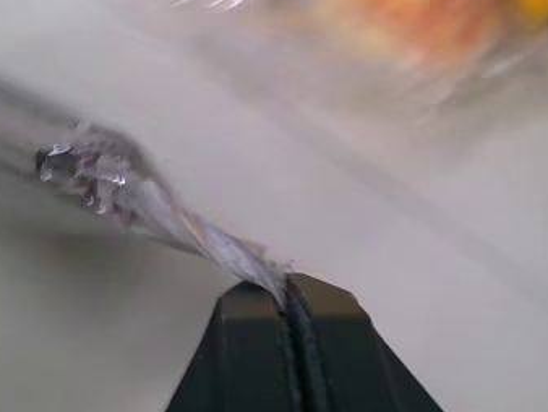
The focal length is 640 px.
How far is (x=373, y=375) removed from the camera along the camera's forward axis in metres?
0.069

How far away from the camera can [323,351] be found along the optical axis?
7.1cm

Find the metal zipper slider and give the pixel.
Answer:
(85, 171)

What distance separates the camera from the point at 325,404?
65mm

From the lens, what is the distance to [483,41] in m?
0.314

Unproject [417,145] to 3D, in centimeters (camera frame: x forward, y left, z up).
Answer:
(29.6, -6.3, 2.6)

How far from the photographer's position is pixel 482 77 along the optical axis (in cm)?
32.1

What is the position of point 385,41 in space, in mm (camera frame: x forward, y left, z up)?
(314, -51, 77)

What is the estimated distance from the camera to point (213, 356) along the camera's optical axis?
0.072 m

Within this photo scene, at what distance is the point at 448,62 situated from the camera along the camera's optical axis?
314 millimetres

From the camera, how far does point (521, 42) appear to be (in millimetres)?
324
